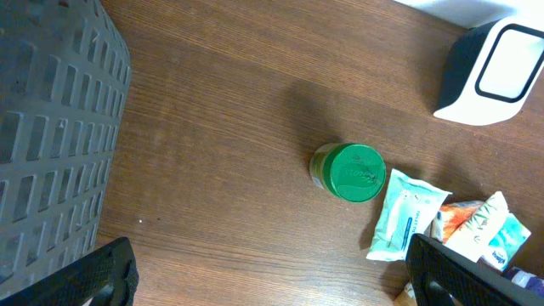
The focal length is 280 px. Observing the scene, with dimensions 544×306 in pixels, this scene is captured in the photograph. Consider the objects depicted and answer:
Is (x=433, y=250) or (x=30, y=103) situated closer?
(x=433, y=250)

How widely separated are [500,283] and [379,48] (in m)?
0.39

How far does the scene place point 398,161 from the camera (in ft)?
1.32

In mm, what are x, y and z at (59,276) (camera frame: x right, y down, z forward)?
(-53, 31, 68)

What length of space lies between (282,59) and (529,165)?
0.43 meters

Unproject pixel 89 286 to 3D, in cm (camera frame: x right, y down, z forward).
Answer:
(-5.0, 3.6, 7.4)

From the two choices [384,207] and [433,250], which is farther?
[384,207]

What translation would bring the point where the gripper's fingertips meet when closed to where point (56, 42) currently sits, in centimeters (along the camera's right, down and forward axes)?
(-13.0, -10.1, 7.0)

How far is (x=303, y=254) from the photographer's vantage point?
386 mm

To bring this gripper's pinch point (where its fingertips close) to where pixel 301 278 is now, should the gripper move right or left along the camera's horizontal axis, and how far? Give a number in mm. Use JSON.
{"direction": "right", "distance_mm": 41}

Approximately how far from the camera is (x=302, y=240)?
385 mm

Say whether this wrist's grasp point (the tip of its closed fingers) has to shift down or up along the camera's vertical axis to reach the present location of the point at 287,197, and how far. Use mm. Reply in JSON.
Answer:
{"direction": "down", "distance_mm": 27}

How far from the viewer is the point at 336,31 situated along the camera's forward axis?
1.259 ft

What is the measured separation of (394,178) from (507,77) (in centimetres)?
18.5

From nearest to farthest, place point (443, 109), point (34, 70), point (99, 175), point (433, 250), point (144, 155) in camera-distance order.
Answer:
point (433, 250) → point (34, 70) → point (99, 175) → point (144, 155) → point (443, 109)

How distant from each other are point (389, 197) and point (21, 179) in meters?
0.39

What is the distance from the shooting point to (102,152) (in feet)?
0.96

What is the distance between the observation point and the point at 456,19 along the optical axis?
15.82 inches

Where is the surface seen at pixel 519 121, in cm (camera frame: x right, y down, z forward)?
(39.2, -5.2, 43.3)

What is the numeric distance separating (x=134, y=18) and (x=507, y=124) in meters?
0.56

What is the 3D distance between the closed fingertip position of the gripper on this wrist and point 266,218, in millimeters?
286

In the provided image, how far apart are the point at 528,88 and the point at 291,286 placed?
40.2 cm

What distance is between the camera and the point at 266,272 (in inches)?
14.91

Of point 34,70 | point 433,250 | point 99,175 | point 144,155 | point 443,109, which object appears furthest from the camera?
point 443,109

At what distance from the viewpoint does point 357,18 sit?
38.8 centimetres

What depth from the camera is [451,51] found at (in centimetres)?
40.2

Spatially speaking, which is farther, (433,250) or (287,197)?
(287,197)
